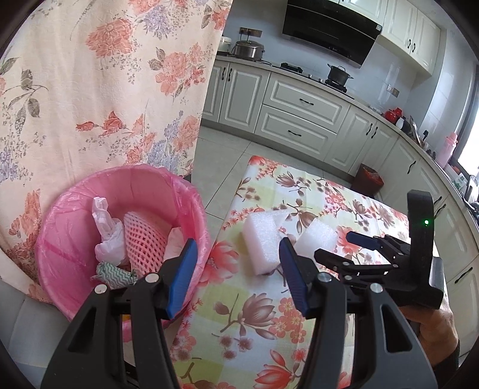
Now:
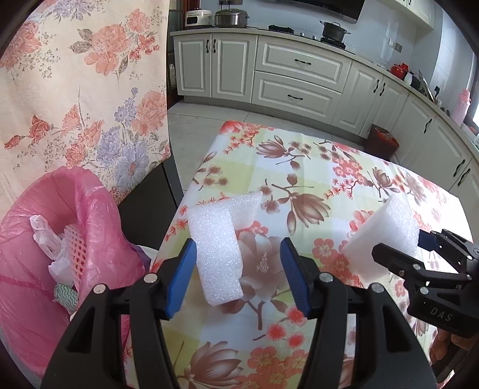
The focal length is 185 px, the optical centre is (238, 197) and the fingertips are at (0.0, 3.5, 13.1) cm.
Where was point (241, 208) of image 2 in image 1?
[277, 217]
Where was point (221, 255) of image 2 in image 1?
[268, 243]
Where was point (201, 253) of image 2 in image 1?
[253, 241]
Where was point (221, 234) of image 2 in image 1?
[269, 230]
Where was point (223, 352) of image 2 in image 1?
[263, 300]
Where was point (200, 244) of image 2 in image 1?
[253, 235]
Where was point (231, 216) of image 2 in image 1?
[274, 220]
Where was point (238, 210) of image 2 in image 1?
[276, 218]
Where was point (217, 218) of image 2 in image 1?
[267, 220]
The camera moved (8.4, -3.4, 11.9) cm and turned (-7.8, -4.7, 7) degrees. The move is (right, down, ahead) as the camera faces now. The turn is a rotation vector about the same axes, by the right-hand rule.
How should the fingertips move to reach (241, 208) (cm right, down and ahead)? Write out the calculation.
Match in image 1: (277, 217)
Lens distortion: small
Corrected for the turn = (277, 217) rotated by (7.8, 4.7, -7) degrees = (294, 186)
Parallax in x = 294 − 241 = 53 px
Pixels from centre = 294 − 238 = 56 px
Depth = (focal length × move right − pixels from centre × move ahead) ÷ parallax = (185 × 8.4 − 56 × 11.9) ÷ 53 = (1554 − 666.4) ÷ 53 = 887.6 ÷ 53 = 16.7 cm
Right of the camera = (x − centre x) × depth ÷ focal length = (241 − 238) × 16.7 ÷ 185 = 0.3 cm
Down from the camera = (y − centre y) × depth ÷ focal length = (208 − 197) × 16.7 ÷ 185 = 1.0 cm
From the fingertips = (right, down, depth) − fingertips = (0.3, 1.0, 16.7) − (0.0, 3.5, 13.1) = (0.3, -2.5, 3.6) cm
Between the fingers? no
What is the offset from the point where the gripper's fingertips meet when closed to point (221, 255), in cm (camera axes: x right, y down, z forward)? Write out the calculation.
Match in image 1: (268, 243)
Lens distortion: small
Corrected for the turn = (268, 243) rotated by (7.8, 4.7, -7) degrees = (287, 213)
Parallax in x = 287 − 221 = 66 px
Pixels from centre = 287 − 238 = 49 px
Depth = (focal length × move right − pixels from centre × move ahead) ÷ parallax = (185 × 8.4 − 49 × 11.9) ÷ 66 = (1554 − 583.1) ÷ 66 = 970.9 ÷ 66 = 14.7 cm
Right of the camera ≈ -1.4 cm
Down from the camera ≈ 4.9 cm
From the fingertips = (right, down, depth) − fingertips = (-1.4, 4.9, 14.7) − (0.0, 3.5, 13.1) = (-1.4, 1.4, 1.6) cm
Between the fingers? maybe
